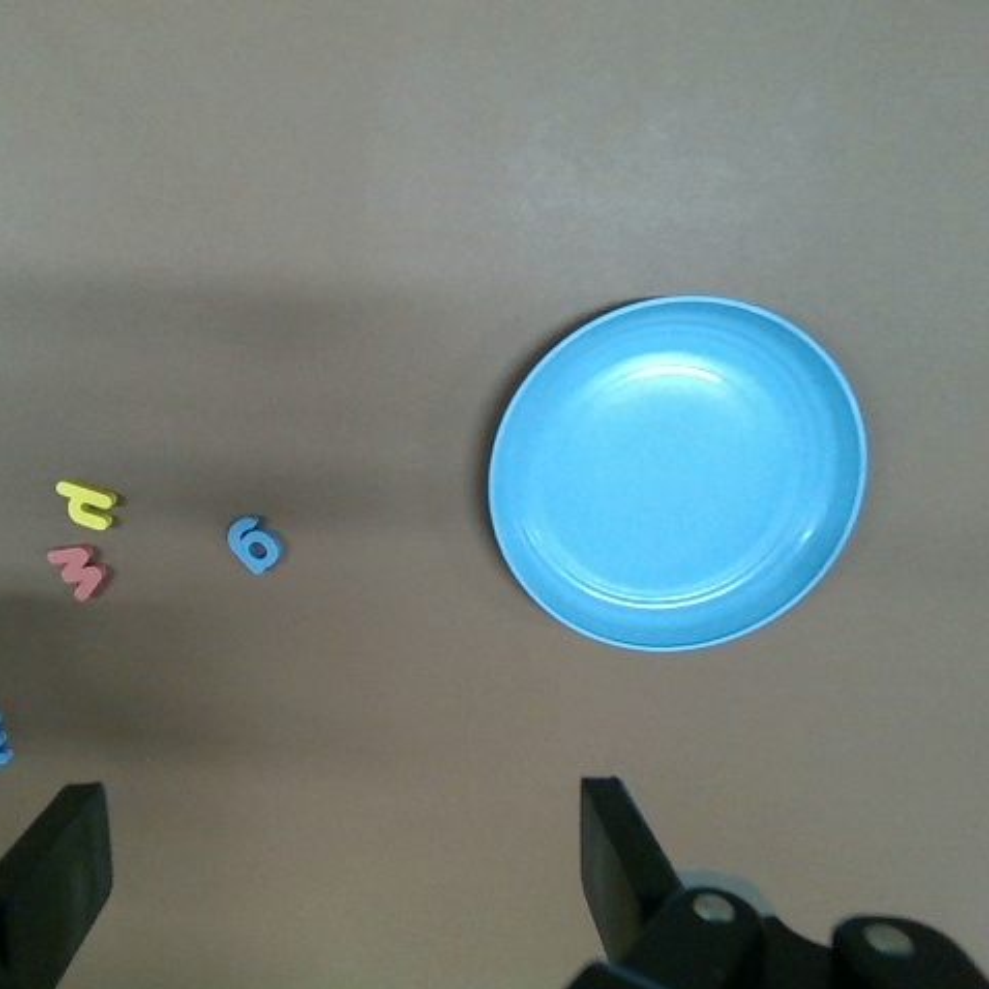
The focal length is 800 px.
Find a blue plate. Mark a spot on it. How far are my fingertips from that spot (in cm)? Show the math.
Where the fingertips would meet: at (346, 791), depth ~ 16.4 cm
Blue plate: at (677, 476), depth ~ 44.3 cm
Ahead = object depth - fingertip depth = 44.3 - 16.4 = 27.9 cm
Right of the fingertips ~ 16.5 cm
Down from the fingertips ~ -7.2 cm
Total distance = sqrt(ahead**2 + right**2 + down**2) = sqrt(27.9**2 + 16.5**2 + (-7.2)**2) = 33.2 cm
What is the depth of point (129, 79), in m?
0.407
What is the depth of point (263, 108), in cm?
40.7
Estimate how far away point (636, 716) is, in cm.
49.4
